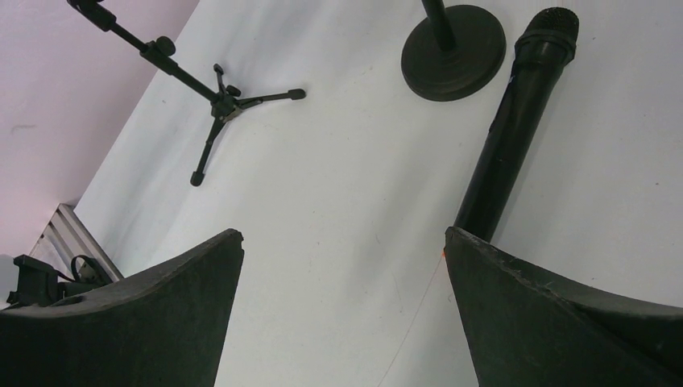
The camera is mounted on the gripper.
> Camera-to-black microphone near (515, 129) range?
29.4 cm
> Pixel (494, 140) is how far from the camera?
30.3 cm
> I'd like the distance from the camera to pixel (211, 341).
11.5 cm
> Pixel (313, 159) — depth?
43.0 cm
